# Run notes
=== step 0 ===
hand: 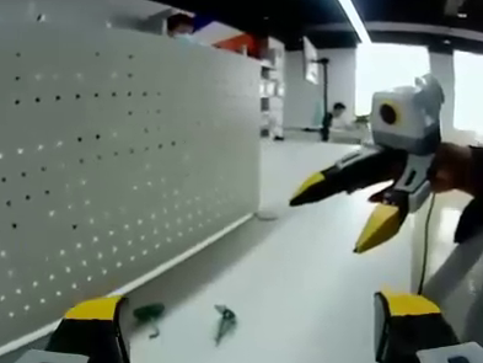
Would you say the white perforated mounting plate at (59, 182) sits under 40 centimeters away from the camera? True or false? true
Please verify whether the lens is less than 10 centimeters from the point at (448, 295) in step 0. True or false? false
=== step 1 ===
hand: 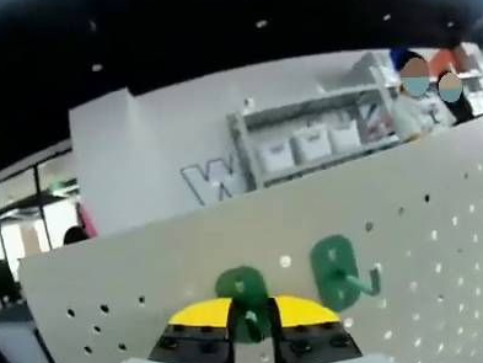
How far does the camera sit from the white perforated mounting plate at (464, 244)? 13.9 centimeters
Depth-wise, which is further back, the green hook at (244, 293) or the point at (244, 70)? the point at (244, 70)
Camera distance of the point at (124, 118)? 240.3 centimeters
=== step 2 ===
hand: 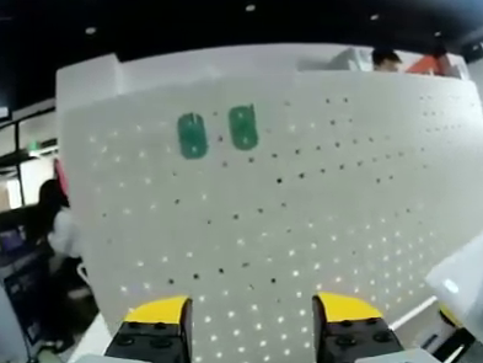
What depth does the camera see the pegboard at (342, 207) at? 27.9 centimeters
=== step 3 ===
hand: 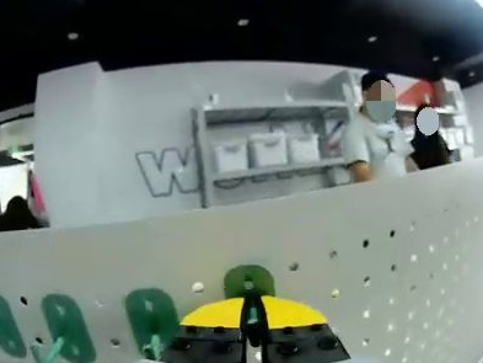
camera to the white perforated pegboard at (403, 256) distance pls 15.7 centimeters
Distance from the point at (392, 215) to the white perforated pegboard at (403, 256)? 3.4 centimeters
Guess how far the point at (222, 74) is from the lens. 264.5 centimeters
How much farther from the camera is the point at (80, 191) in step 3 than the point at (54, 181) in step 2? 48.2 centimeters
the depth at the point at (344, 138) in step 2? 28.1 centimeters
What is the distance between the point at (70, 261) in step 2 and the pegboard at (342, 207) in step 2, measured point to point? 204.7 centimeters
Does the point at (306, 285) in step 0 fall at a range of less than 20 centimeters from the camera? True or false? false
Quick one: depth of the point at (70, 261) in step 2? 162.7 centimeters
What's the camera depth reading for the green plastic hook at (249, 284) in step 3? 11.8 centimeters
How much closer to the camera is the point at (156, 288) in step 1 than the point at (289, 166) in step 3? 207.3 centimeters
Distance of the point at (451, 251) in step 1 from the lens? 13.8 centimeters
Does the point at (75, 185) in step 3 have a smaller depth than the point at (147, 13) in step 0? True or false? true
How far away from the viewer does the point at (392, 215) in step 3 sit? 15.4 centimeters
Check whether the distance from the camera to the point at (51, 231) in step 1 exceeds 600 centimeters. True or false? false
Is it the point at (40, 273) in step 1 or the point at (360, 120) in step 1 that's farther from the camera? the point at (360, 120) in step 1
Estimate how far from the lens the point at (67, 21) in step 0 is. 181.4 centimeters
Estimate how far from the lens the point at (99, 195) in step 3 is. 217.5 centimeters
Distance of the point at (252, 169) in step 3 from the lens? 211.1 centimeters
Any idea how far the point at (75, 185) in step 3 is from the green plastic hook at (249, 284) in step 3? 251.9 centimeters
